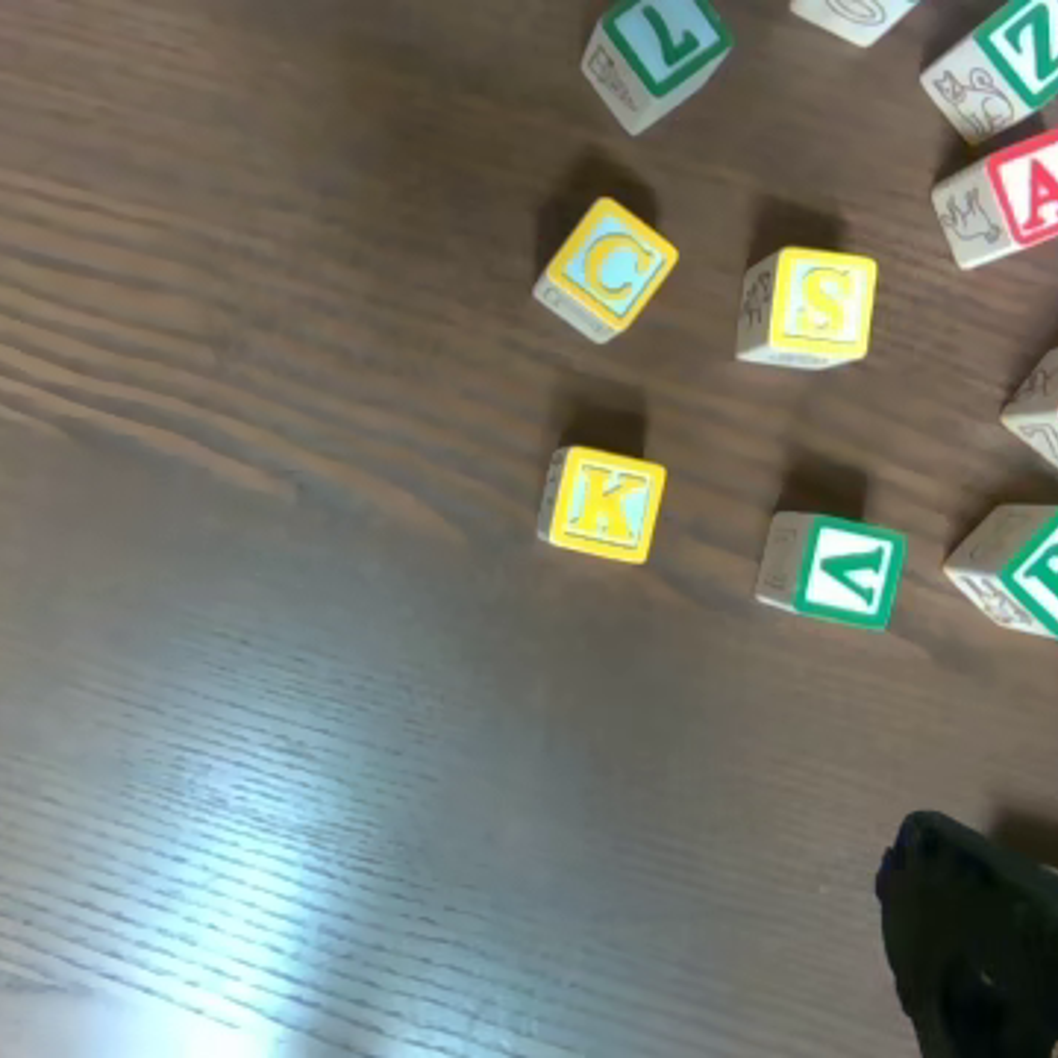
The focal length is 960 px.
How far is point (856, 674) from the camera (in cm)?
31.8
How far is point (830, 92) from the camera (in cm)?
30.9
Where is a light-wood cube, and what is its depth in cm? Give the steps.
Position in the image: (803, 318)
Edge pixels: (741, 301), (872, 317)
Size in the image = √((872 - 741)² + (317 - 301)²) = 132 px
Physical size ≈ 3.9 cm
Distance = focal length × physical size / size in the image = 960 × 3.9 / 132 = 28.4 cm
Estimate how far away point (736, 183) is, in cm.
31.0
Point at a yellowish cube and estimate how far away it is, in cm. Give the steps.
Position in the image: (603, 495)
Edge pixels: (544, 490), (656, 517)
Size in the image = √((656 - 544)² + (517 - 490)²) = 115 px
Physical size ≈ 3.4 cm
Distance = focal length × physical size / size in the image = 960 × 3.4 / 115 = 28.4 cm
